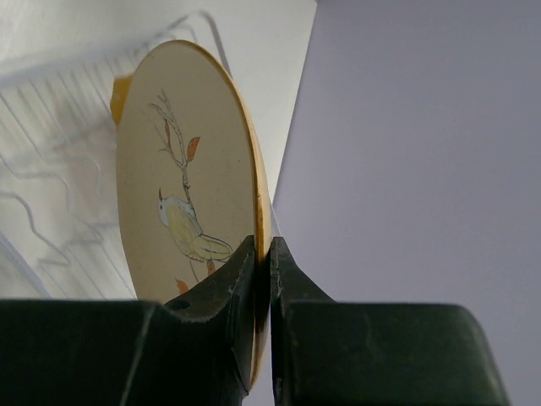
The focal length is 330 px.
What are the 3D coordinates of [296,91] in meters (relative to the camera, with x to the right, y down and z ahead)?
(0.043, -0.249, 0.754)

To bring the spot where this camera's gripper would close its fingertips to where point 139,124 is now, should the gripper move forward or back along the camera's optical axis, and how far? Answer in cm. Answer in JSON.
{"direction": "forward", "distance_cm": 7.8}

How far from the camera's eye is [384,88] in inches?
25.08

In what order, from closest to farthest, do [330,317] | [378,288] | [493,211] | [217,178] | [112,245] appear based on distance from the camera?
[330,317] < [217,178] < [112,245] < [493,211] < [378,288]

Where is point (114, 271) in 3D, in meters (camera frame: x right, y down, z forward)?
(-0.216, 0.093, 0.437)

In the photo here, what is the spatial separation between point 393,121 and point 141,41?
0.436 meters

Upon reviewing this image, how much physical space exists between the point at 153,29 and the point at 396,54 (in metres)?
0.446

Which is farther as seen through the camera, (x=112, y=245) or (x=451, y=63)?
(x=451, y=63)

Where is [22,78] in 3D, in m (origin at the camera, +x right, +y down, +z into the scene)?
(-0.262, -0.126, 0.337)

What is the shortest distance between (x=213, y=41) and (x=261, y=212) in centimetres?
49.3

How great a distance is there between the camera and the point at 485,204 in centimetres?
49.6

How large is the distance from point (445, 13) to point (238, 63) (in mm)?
392

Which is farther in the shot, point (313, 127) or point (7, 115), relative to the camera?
point (313, 127)

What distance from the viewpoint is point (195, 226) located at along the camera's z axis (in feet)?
0.638

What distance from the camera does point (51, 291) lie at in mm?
376

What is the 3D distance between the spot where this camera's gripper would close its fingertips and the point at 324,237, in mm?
494

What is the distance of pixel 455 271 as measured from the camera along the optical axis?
49.7 cm

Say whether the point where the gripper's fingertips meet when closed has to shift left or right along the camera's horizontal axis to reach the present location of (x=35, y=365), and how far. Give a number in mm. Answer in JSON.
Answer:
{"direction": "left", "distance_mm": 17}

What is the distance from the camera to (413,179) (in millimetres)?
565

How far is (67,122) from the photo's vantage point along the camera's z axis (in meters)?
0.374

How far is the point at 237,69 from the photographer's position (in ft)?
1.955

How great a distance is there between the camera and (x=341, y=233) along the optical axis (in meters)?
0.614

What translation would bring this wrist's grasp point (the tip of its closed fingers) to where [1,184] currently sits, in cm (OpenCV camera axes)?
(-27.3, -3.5, 18.1)

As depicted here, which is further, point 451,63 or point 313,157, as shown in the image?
point 313,157

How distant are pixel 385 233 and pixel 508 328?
21.3 centimetres

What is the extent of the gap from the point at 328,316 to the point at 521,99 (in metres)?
0.621

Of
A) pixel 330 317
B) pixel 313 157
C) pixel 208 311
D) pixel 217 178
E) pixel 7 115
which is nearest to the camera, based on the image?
pixel 330 317
